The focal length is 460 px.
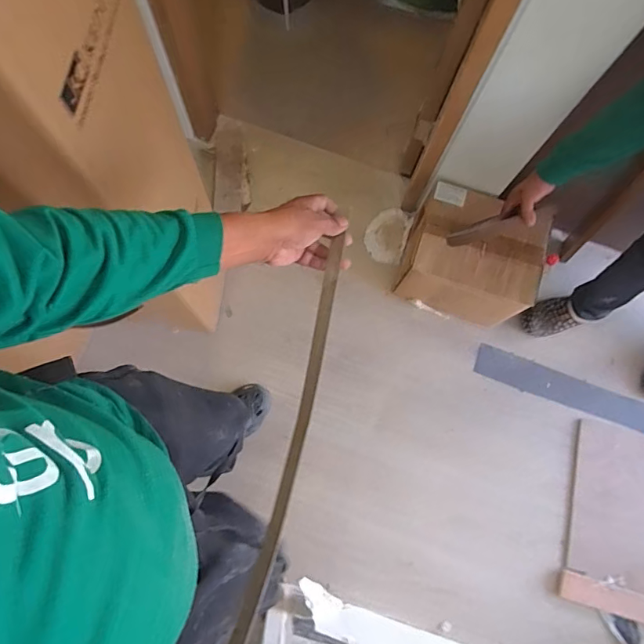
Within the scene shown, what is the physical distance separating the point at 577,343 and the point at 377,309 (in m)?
0.62

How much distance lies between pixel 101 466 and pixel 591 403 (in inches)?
56.70

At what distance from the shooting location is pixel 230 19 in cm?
157.4

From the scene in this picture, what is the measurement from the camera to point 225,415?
80.2cm

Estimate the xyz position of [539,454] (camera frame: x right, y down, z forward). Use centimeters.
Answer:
(64.8, 39.3, 137.8)

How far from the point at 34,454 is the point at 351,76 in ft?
5.54

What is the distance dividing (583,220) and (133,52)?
119.3 centimetres

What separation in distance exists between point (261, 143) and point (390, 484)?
1151 millimetres

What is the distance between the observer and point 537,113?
0.96m

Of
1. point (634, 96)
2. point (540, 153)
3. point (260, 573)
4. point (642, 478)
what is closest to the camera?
point (260, 573)

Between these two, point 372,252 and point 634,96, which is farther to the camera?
point 372,252

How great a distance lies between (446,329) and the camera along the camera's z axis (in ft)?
4.70

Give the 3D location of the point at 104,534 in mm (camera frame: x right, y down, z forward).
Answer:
(-137, 134, 291)

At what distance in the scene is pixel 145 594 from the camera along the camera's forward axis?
31.0 cm

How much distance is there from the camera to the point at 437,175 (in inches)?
49.66

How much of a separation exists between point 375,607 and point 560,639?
0.51 meters

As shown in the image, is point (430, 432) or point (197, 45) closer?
point (430, 432)

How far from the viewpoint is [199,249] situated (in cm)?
47.7

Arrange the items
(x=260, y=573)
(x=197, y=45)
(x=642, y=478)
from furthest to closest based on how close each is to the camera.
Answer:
(x=197, y=45)
(x=642, y=478)
(x=260, y=573)

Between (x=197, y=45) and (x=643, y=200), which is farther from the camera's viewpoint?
(x=197, y=45)

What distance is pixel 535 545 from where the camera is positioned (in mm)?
1317

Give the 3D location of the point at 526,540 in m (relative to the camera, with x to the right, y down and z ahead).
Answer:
(0.583, 0.626, 1.321)

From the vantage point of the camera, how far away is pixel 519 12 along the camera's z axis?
79.3 centimetres
